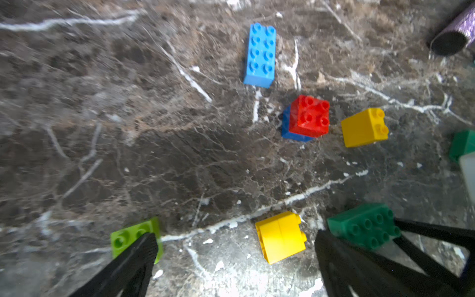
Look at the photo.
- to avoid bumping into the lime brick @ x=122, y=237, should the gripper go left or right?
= right
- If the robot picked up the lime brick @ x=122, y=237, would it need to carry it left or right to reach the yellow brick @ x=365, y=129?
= right
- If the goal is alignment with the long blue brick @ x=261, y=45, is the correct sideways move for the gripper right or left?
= right
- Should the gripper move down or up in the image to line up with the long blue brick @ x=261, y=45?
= up
